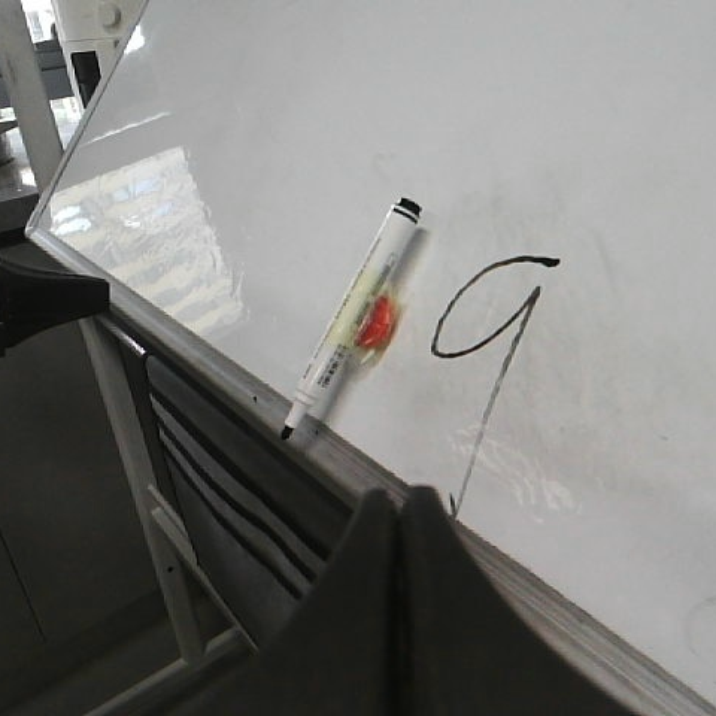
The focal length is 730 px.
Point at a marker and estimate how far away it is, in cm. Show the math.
Position in the image: (399, 227)
Edges: (296, 425), (411, 201)
Size in pixels = √((411 − 296)² + (425 − 201)²) = 252 px
True size ≈ 13.1 cm
Depth = focal length × true size / size in pixels = 730 × 13.1 / 252 = 37.9 cm
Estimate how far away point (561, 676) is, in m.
0.065
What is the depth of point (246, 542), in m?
0.562
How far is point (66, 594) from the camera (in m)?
1.264
